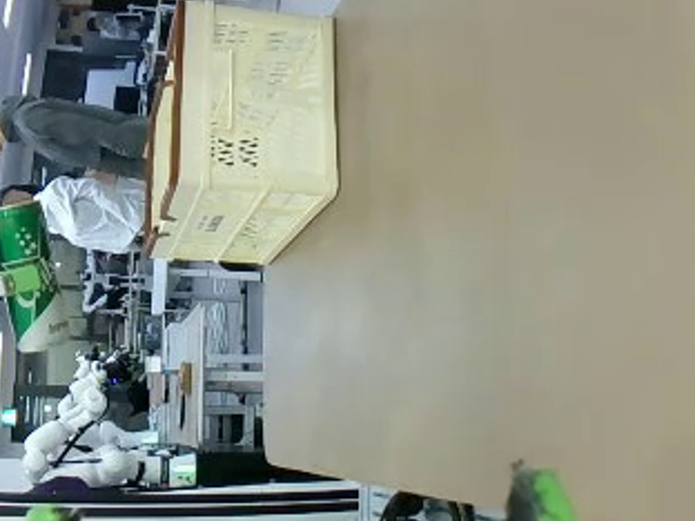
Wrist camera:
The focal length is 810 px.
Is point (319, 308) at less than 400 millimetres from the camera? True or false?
False
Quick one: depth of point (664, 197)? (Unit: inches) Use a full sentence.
The camera sees point (664, 197) at a depth of 16.4 inches.
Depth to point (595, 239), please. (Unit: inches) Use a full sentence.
From the viewpoint of this photo, point (595, 239) is 18.8 inches away.
